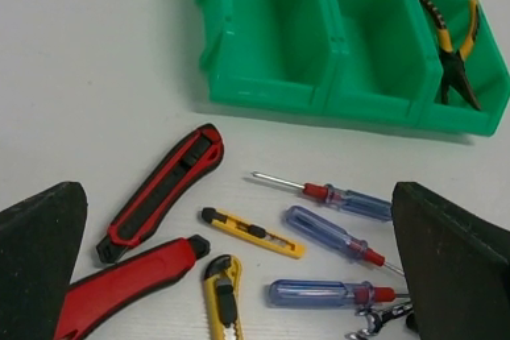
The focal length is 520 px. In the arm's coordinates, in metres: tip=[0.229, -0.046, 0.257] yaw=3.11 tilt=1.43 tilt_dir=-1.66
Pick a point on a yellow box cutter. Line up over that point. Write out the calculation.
Yellow box cutter: pixel (252, 233)
Where the gripper would land: (103, 337)
Gap right in the image ≈ 0.113 m
Gap up in the image ≈ 0.093 m
Image right, in the arm's axes = (cos(yaw), sin(yaw)) = (cos(3.11), sin(3.11)) = (-1.000, 0.032)
Image up, in the arm's axes = (-sin(yaw), cos(yaw)) = (-0.032, -1.000)
Move = gap right * image right + gap up * image up = 0.113 * (-1.000, 0.032) + 0.093 * (-0.032, -1.000) = (-0.116, -0.089) m
Goal = tip + move = (0.229, -0.046) + (-0.116, -0.089) = (0.113, -0.135) m
Distance to move = sqrt((-0.116)^2 + (-0.089)^2) = 0.146 m
Lined up before moving (within 0.02 m)? 0.146 >= 0.02, so no
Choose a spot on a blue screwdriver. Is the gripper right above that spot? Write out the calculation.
Blue screwdriver: pixel (352, 202)
Where the gripper would land: (103, 337)
Gap right in the image ≈ 0.217 m
Gap up in the image ≈ 0.139 m
Image right, in the arm's axes = (cos(yaw), sin(yaw)) = (cos(3.11), sin(3.11)) = (-1.000, 0.032)
Image up, in the arm's axes = (-sin(yaw), cos(yaw)) = (-0.032, -1.000)
Move = gap right * image right + gap up * image up = 0.217 * (-1.000, 0.032) + 0.139 * (-0.032, -1.000) = (-0.221, -0.132) m
Goal = tip + move = (0.229, -0.046) + (-0.221, -0.132) = (0.008, -0.178) m
Distance to move = sqrt((-0.221)^2 + (-0.132)^2) = 0.257 m
Lined up (within 0.02 m)? 0.257 >= 0.02, so no
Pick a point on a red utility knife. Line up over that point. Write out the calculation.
Red utility knife: pixel (199, 152)
Where the gripper would land: (103, 337)
Gap right in the image ≈ 0.058 m
Gap up in the image ≈ 0.158 m
Image right, in the arm's axes = (cos(yaw), sin(yaw)) = (cos(3.11), sin(3.11)) = (-1.000, 0.032)
Image up, in the arm's axes = (-sin(yaw), cos(yaw)) = (-0.032, -1.000)
Move = gap right * image right + gap up * image up = 0.058 * (-1.000, 0.032) + 0.158 * (-0.032, -1.000) = (-0.063, -0.156) m
Goal = tip + move = (0.229, -0.046) + (-0.063, -0.156) = (0.166, -0.202) m
Distance to move = sqrt((-0.063)^2 + (-0.156)^2) = 0.168 m
Lined up before moving (within 0.02 m)? 0.168 >= 0.02, so no
